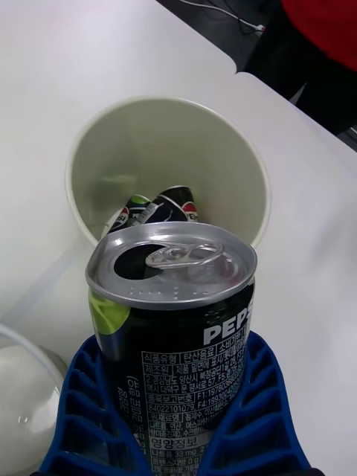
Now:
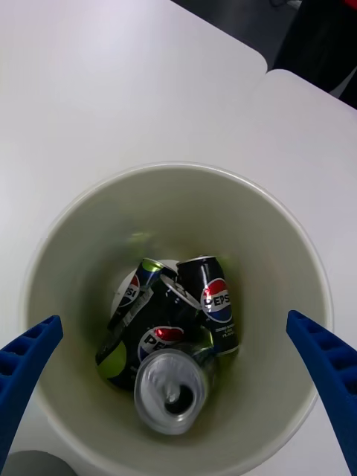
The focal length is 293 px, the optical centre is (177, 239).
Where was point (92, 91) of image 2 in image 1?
[92, 67]
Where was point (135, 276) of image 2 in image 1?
[125, 207]
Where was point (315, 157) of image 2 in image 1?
[270, 141]
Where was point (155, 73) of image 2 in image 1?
[146, 61]
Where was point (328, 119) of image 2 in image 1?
[282, 115]
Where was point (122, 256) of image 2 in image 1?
[116, 186]
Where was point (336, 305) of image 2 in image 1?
[280, 252]
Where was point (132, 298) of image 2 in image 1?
[122, 222]
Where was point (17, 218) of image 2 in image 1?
[21, 160]
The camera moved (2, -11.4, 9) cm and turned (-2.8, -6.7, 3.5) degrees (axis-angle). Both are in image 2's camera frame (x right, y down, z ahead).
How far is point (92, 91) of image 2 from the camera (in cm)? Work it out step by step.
Same point in image 1: (92, 67)
Lens distortion: small
Without the rotation = (92, 67) rotated by (2.8, 6.7, -3.5) degrees = (115, 57)
Parallax in y = 57 − 91 = -34 px
Pixels from centre = 57 − 239 = -182 px
Depth = (focal length × move down − pixels from centre × move ahead) ÷ parallax = (293 × (-11.4) − (-182) × 9) ÷ (-34) = (-3340.2 − (-1638)) ÷ (-34) = -1702.2 ÷ (-34) = 50.1 cm
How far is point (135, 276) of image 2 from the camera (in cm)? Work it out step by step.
Same point in image 1: (125, 207)
Lens distortion: small
Without the rotation = (125, 207) rotated by (2.8, 6.7, -3.5) degrees = (157, 195)
Parallax in y = 195 − 276 = -81 px
Pixels from centre = 195 − 239 = -44 px
Depth = (focal length × move down − pixels from centre × move ahead) ÷ parallax = (293 × (-11.4) − (-44) × 9) ÷ (-81) = (-3340.2 − (-396)) ÷ (-81) = -2944.2 ÷ (-81) = 36.3 cm
